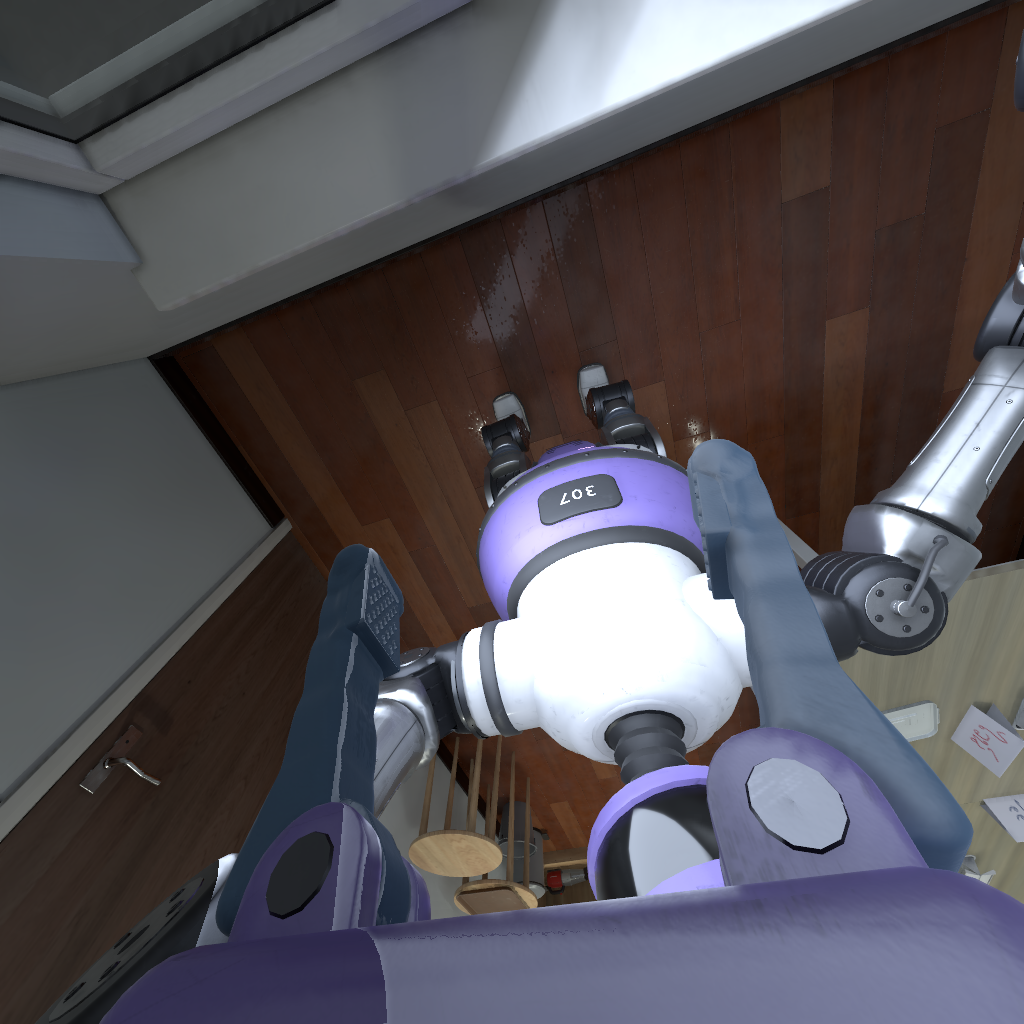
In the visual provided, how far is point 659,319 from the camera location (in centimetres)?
143.1

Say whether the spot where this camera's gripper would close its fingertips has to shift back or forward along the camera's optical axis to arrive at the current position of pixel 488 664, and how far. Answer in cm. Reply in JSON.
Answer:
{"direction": "forward", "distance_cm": 31.0}

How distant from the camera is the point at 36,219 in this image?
48.5 cm

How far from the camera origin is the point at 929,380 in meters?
1.518

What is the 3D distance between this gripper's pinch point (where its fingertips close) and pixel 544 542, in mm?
413

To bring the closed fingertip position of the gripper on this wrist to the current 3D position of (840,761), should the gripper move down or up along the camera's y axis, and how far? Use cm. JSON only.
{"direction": "down", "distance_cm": 2.3}

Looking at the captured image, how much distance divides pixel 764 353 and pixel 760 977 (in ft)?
5.954

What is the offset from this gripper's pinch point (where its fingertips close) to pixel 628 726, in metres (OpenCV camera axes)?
(0.103, 0.195, 0.245)

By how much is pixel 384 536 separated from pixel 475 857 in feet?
5.235

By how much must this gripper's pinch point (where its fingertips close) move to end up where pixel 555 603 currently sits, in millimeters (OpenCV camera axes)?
(44, 99, 331)

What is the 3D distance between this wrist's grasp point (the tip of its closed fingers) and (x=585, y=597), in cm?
33.3

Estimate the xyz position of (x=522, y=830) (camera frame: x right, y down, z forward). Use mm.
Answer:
(73, 2227, 2842)

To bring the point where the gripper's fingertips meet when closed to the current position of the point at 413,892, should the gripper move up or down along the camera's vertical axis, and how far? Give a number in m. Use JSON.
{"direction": "down", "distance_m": 0.055}

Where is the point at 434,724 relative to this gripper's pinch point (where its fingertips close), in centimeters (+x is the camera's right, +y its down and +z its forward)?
(-8.8, 21.9, 29.6)

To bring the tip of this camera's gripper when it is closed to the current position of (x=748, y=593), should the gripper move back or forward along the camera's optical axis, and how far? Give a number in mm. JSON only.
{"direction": "back", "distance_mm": 60}

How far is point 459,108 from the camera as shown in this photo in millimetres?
521

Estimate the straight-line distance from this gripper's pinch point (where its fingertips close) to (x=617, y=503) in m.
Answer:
0.430

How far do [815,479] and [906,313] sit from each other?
0.638 m

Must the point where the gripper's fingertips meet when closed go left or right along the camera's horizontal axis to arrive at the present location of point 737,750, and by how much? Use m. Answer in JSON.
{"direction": "right", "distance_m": 0.022}

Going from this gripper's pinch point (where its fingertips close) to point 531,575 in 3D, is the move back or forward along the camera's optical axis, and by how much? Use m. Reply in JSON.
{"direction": "forward", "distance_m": 0.394}
